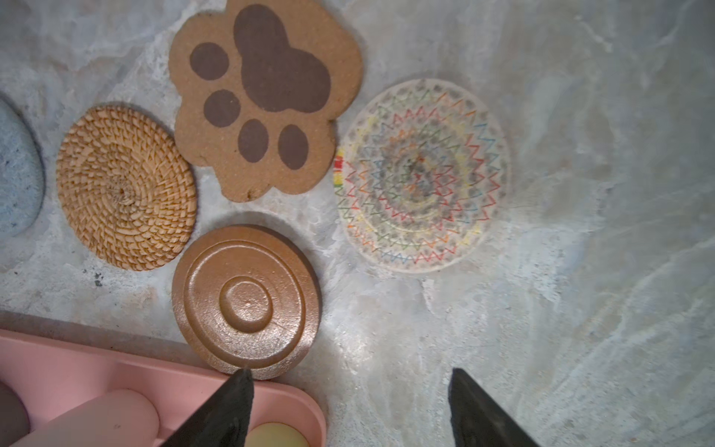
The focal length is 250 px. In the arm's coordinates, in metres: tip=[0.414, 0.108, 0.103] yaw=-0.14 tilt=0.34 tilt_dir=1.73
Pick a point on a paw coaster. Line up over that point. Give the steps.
Paw coaster: at (266, 62)
Where the gripper would land: (361, 293)
Gap right in the image ≈ -0.059 m
Gap up in the image ≈ 0.141 m
Image right, in the arm's axes = (cos(yaw), sin(yaw)) = (cos(-0.14), sin(-0.14)) = (0.990, -0.140)
Image up, in the arm's axes = (-sin(yaw), cos(yaw)) = (0.140, 0.990)
Move = gap right × image right + gap up × image up = -0.059 × (0.990, -0.140) + 0.141 × (0.140, 0.990) = (-0.039, 0.148) m
New position = tip + move = (0.414, 0.108) + (-0.039, 0.148) = (0.375, 0.256) m
Length of the move = √((-0.039)² + 0.148²) = 0.153 m
Already lined up (within 0.02 m)? 0.153 ≥ 0.02, so no
